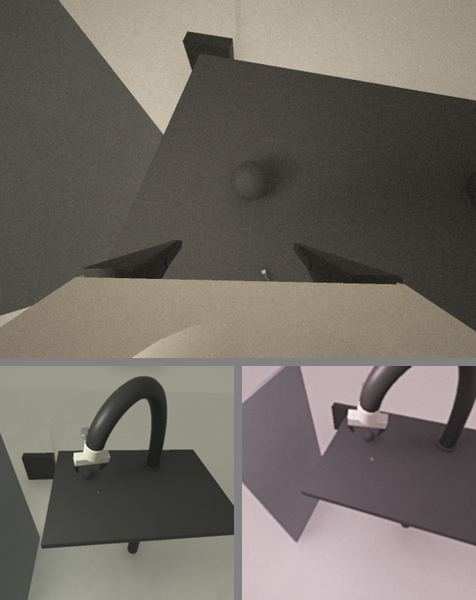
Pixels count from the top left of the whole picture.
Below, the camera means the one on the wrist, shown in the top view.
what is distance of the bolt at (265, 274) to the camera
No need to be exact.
From the lens, the bolt at (265, 274) is about 0.25 metres away.
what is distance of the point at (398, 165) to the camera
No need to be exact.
From the lens, the point at (398, 165) is about 0.29 metres away.
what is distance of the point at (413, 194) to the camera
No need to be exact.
From the lens, the point at (413, 194) is about 0.28 metres away.
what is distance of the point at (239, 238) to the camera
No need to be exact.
From the lens, the point at (239, 238) is about 0.27 metres away.
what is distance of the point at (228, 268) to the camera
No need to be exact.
From the lens, the point at (228, 268) is about 0.25 metres away.
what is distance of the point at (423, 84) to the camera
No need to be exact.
From the lens, the point at (423, 84) is about 1.44 metres away.
